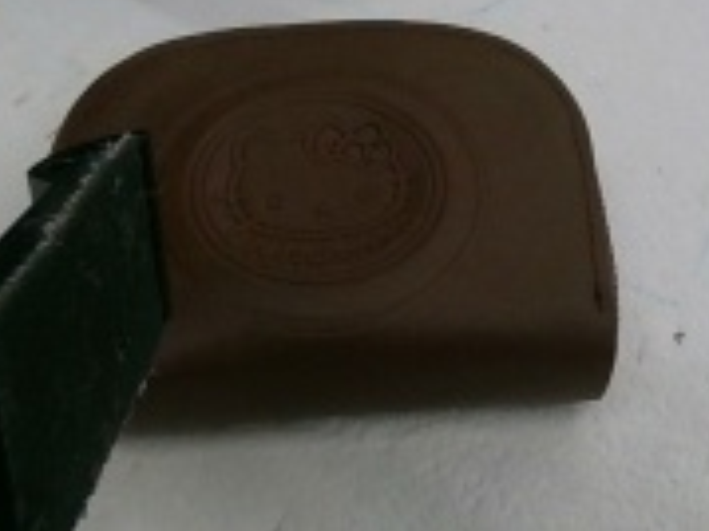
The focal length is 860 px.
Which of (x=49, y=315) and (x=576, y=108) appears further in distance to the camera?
(x=576, y=108)

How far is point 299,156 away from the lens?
0.562ft

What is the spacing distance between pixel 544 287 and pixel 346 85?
0.062m

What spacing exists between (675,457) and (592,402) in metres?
0.019

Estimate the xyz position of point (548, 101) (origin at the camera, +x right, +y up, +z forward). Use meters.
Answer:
(0.042, 0.035, 0.181)

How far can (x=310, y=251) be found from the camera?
15.9 cm

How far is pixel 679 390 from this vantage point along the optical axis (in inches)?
6.85

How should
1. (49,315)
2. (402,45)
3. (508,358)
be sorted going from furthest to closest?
(402,45)
(508,358)
(49,315)

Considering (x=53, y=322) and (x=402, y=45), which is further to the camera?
(x=402, y=45)

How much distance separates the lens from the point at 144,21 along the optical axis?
231 millimetres

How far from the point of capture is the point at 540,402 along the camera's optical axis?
0.563 feet

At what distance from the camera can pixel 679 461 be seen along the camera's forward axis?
0.541ft

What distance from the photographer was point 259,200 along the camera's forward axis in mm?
165

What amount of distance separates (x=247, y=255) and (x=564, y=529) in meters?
0.077

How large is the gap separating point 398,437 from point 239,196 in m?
0.056

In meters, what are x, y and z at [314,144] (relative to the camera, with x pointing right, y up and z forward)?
(-0.008, 0.024, 0.173)

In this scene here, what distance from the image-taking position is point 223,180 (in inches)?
6.62

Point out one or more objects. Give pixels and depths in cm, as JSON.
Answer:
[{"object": "brown leather pouch", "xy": [394, 212], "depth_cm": 16.4}]
